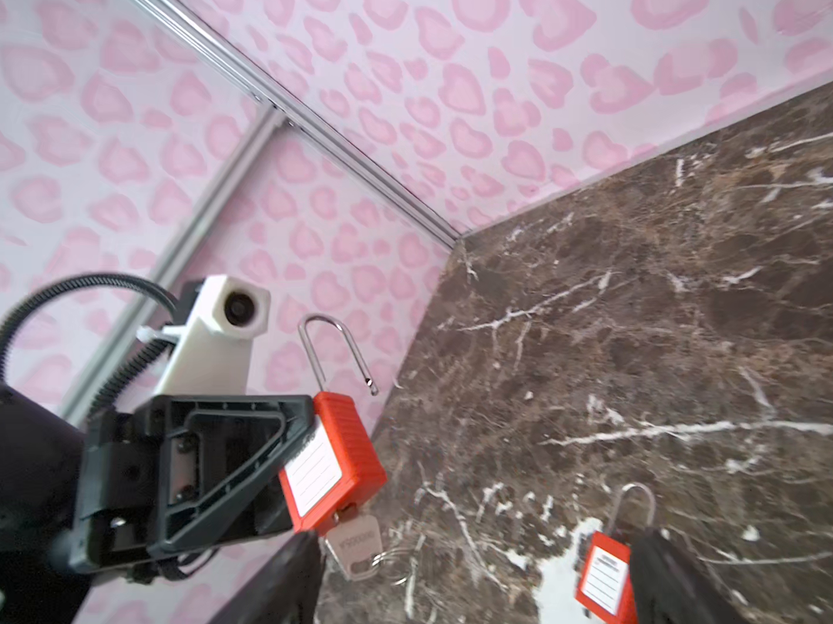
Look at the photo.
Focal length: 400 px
Going to the silver key at column 355, row 543 after the unlatched padlock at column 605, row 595, would the gripper head left or right?
=> left
With x increasing rightward, is the step dx from the unlatched padlock to the image centre positive?
=> no
